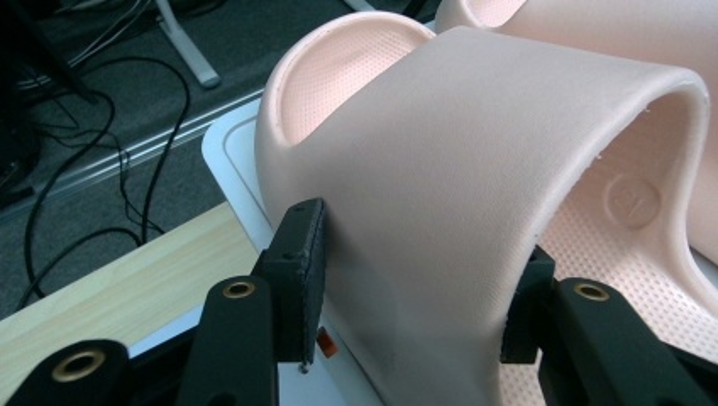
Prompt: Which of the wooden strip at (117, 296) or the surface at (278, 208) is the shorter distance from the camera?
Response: surface at (278, 208)

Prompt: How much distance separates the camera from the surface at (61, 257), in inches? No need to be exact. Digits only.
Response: 41

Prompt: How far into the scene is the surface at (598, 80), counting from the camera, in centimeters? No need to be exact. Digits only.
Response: 8

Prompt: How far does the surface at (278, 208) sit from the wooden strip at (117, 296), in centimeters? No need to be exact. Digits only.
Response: 29

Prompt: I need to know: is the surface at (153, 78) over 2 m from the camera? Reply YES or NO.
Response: NO.

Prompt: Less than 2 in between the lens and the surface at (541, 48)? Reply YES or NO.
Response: NO.

